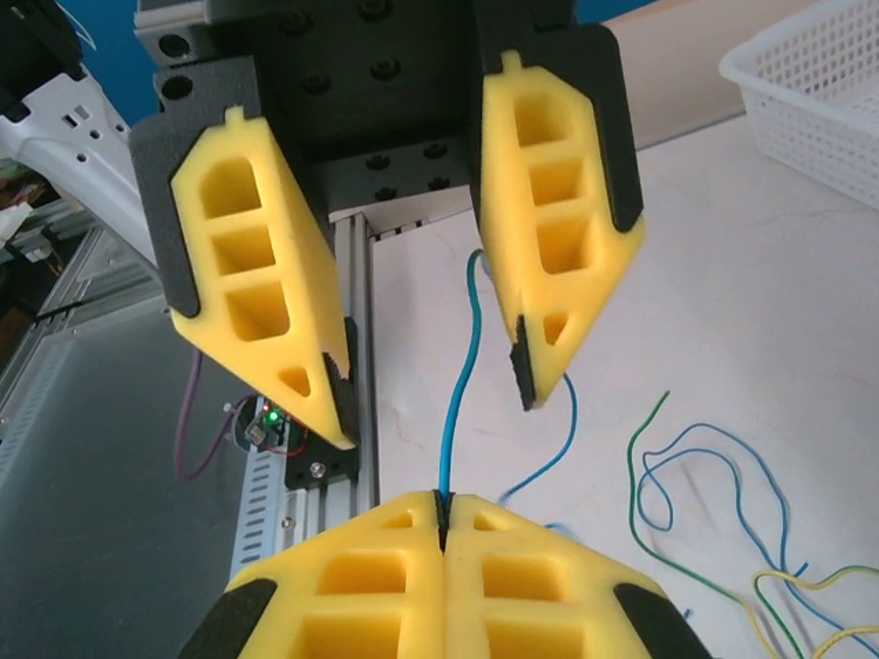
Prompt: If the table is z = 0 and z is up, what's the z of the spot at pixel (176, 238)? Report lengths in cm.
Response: 35

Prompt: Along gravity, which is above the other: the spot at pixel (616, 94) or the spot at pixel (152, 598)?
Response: spot at pixel (616, 94)

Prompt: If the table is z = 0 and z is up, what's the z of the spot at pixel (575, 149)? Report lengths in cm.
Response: 33

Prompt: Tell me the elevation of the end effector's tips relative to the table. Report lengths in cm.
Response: 30

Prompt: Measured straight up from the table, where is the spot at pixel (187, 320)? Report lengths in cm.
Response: 34

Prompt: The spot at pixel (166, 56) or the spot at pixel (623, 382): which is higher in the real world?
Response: spot at pixel (166, 56)

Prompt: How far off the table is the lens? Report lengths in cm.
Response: 39

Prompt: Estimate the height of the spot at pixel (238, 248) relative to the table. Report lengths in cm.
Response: 34

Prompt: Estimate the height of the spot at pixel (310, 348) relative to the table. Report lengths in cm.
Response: 32

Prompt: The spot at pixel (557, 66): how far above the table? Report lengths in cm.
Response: 34

